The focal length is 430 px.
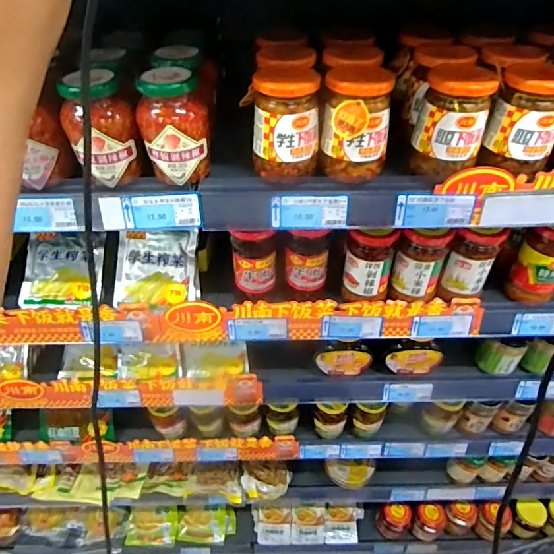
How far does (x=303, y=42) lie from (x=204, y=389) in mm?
537

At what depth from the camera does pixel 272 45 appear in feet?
1.60

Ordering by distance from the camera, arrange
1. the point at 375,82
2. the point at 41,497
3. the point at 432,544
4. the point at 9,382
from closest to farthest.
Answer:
the point at 375,82 → the point at 9,382 → the point at 41,497 → the point at 432,544

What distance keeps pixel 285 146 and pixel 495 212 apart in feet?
0.78

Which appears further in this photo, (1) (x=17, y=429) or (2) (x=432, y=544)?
(2) (x=432, y=544)

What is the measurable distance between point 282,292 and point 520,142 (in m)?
0.33

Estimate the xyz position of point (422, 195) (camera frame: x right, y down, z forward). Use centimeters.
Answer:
(15.6, -8.8, 46.0)

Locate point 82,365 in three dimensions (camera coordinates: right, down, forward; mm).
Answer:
(-327, 149, 720)

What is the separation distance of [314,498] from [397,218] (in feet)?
3.28

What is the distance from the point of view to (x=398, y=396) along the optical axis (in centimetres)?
72.8

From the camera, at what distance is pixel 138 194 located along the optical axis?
1.510 ft

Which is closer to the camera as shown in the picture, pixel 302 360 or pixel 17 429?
pixel 302 360

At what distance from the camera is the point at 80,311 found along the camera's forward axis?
0.59 m

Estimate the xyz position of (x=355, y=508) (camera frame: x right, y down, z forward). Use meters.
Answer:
(0.221, 0.655, 1.211)

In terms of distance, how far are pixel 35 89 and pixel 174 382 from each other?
0.58 meters

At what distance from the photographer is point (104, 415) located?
855 mm

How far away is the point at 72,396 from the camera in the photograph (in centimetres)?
71.7

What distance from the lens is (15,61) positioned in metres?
0.18

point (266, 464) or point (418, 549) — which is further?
point (418, 549)

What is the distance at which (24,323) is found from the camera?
589 mm

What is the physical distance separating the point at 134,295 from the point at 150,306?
26 mm

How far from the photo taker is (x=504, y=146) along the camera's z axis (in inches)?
17.16

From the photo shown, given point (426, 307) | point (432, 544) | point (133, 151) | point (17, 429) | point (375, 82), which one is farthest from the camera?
point (432, 544)
